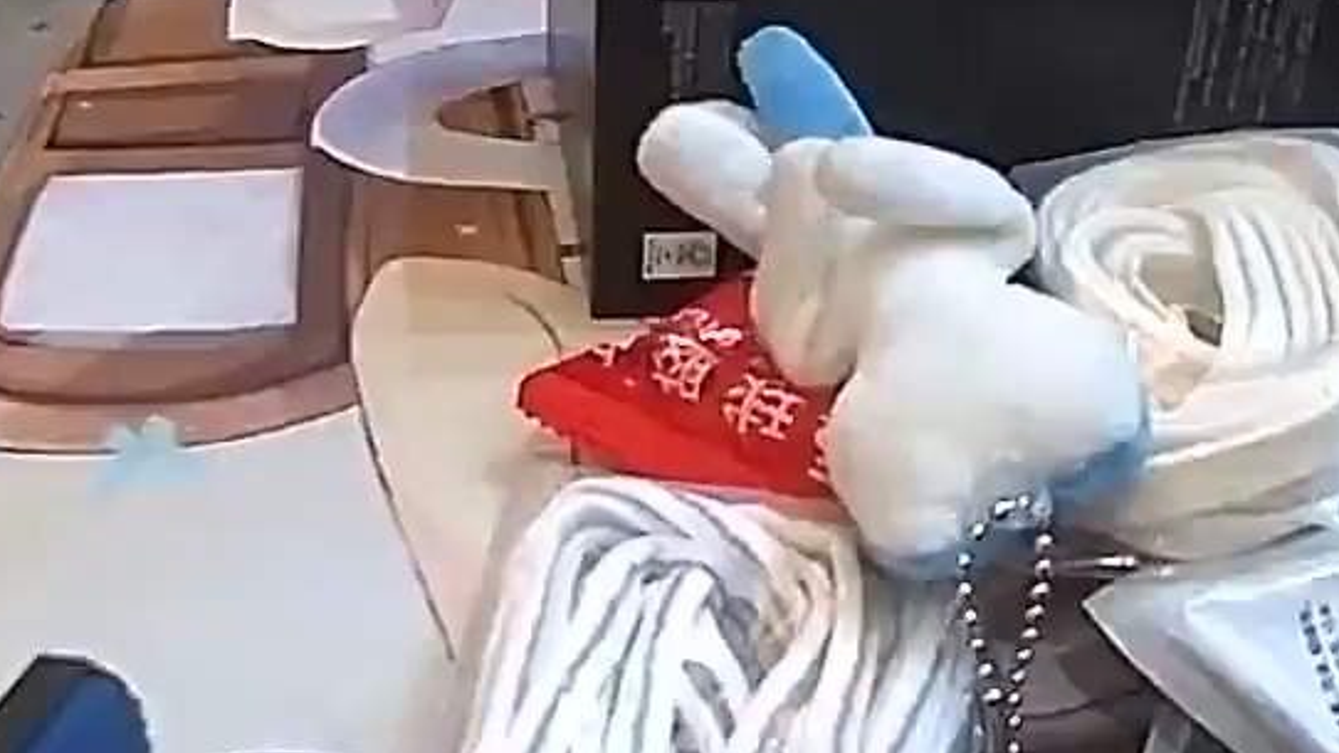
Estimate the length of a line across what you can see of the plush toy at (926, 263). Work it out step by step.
Real span: about 3.9 cm
Edge pixels: (774, 355), (1029, 203)
Apparent span = sqrt((1029 - 774)^2 + (355 - 203)^2) = 297 px
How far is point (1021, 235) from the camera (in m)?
0.201
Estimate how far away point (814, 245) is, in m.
0.200
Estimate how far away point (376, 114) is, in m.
0.330
